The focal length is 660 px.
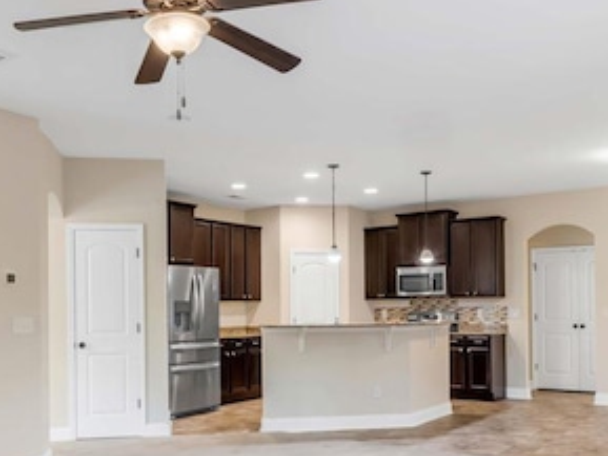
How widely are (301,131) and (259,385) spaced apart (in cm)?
459

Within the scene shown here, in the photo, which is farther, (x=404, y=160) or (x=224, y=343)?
(x=224, y=343)

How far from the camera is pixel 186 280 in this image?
25.8 ft

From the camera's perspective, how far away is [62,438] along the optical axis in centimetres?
617

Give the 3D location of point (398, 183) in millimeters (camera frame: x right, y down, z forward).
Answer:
(1157, -507, 8414)

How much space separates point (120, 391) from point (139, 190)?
79.6 inches

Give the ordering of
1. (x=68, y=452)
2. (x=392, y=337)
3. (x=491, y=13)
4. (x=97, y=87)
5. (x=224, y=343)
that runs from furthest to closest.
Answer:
1. (x=224, y=343)
2. (x=392, y=337)
3. (x=68, y=452)
4. (x=97, y=87)
5. (x=491, y=13)

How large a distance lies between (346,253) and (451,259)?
152 cm

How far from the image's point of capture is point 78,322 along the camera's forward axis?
6.36m

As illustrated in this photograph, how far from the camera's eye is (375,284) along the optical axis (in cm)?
1015

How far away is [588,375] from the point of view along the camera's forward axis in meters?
9.60

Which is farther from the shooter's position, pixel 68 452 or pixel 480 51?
pixel 68 452

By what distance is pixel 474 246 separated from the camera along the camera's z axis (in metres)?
9.46

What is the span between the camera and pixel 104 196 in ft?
21.7

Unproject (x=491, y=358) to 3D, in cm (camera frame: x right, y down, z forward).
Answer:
(250, 177, 885)

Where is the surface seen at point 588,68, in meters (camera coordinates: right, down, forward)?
(1.79, -0.98, 4.46)

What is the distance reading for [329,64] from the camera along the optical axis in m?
4.34

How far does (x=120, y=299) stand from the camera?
21.3ft

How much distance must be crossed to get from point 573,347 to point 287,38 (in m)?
7.65

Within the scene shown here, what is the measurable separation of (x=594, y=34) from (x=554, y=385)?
7132mm

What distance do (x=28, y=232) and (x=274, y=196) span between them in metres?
4.36

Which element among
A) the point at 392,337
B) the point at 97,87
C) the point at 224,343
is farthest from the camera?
the point at 224,343
